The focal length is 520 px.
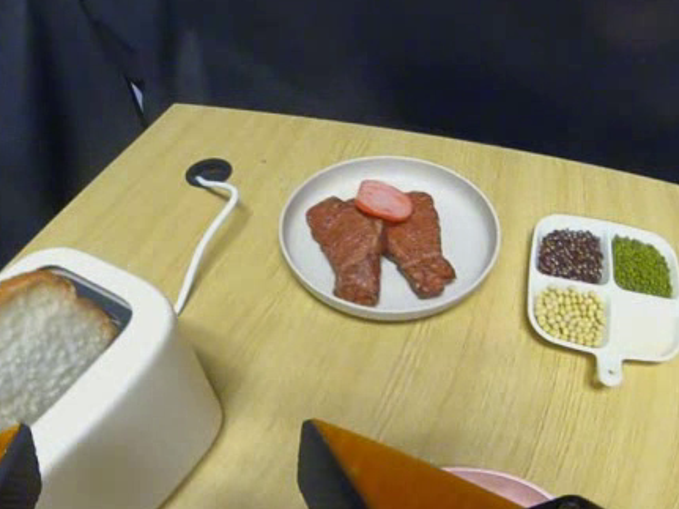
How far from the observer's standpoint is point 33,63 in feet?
2.349

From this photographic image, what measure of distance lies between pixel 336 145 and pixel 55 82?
1.854 ft

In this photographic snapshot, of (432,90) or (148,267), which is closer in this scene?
(148,267)

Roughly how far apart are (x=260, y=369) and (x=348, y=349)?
0.072 meters

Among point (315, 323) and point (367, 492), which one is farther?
point (315, 323)

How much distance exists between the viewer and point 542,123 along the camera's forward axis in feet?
2.125

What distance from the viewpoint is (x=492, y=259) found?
0.431 metres

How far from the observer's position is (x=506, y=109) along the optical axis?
663mm

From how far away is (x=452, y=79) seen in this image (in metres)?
0.669

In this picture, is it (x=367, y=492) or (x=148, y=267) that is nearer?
(x=367, y=492)

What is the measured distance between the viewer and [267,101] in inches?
34.82

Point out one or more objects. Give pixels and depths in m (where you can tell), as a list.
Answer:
- white cord (205, 241)
- white plate (468, 226): 0.493 m
- white divided tray (649, 328)

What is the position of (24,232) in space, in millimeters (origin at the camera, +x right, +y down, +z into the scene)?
(-594, -44, 851)

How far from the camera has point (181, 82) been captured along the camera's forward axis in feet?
3.024

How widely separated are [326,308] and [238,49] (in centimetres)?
60.1

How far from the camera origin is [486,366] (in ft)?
1.283

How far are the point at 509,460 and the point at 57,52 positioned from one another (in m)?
0.943

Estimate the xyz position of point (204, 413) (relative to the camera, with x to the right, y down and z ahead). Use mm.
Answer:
(-78, 114, 299)
